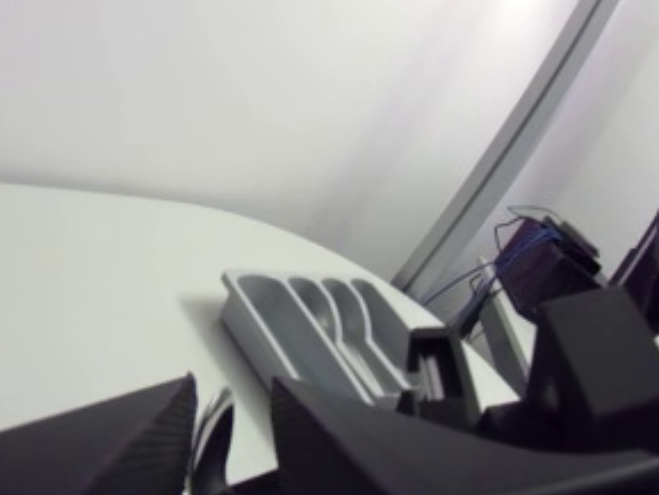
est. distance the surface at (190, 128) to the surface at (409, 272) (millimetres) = 502
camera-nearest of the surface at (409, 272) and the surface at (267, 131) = surface at (267, 131)
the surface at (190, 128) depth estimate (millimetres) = 726
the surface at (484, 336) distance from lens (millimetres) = 1371
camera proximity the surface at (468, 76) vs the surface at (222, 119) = surface at (222, 119)
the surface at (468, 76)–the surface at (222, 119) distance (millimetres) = 599
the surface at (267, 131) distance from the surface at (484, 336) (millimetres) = 872
